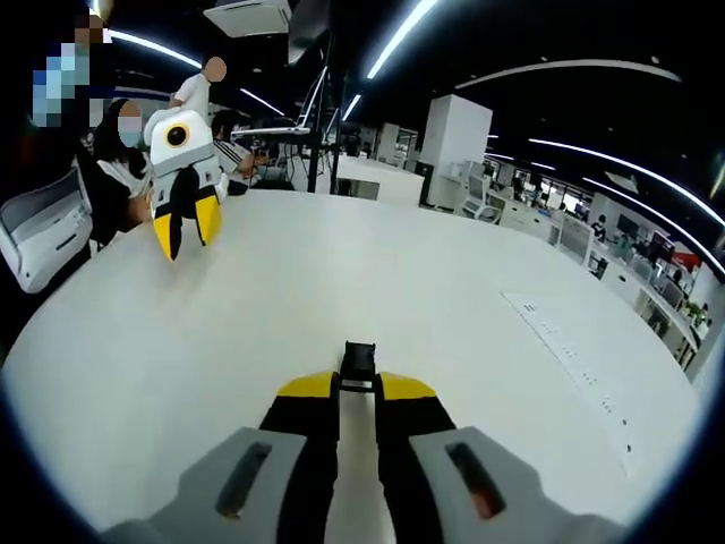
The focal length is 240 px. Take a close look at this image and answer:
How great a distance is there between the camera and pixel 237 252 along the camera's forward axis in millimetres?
266

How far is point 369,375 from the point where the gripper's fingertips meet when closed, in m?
0.009

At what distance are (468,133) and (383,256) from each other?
15.939 ft

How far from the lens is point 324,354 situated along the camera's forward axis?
0.532ft

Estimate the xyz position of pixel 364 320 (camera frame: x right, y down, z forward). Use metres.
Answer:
(0.002, 0.042, 0.203)

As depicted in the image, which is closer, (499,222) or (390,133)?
(499,222)

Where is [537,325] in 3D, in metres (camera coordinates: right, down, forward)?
(0.214, 0.067, 0.227)

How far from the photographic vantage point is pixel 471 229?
0.571 metres

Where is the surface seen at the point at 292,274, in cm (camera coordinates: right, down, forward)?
(-7.2, 0.4, 24.5)

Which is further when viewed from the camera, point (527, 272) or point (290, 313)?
point (527, 272)

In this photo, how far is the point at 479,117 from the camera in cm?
362.9

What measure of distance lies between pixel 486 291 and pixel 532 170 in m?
6.013

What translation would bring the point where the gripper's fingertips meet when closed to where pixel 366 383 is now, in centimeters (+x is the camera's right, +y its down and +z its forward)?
(-0.8, 1.2, 0.5)

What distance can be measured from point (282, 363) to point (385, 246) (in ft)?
0.801

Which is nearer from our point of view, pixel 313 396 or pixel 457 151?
pixel 313 396

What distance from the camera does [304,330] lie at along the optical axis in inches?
7.08

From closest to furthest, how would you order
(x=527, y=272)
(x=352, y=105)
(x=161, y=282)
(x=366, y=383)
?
(x=366, y=383) < (x=161, y=282) < (x=527, y=272) < (x=352, y=105)

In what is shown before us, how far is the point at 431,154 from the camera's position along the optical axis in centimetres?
430.1

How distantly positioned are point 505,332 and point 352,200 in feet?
1.589

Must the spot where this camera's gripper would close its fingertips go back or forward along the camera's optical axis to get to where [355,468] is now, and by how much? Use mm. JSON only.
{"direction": "back", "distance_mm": 38}

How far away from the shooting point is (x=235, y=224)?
1.114ft

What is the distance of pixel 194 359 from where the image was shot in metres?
0.128

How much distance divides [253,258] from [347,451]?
0.227m

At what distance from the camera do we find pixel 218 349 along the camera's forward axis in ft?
0.467

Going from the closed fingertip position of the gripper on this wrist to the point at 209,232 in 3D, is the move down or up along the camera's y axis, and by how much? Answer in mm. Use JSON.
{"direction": "up", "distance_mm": 88}

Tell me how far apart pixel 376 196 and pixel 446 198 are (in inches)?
110.34

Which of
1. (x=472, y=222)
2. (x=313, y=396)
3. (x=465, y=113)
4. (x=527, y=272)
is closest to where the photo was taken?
(x=313, y=396)
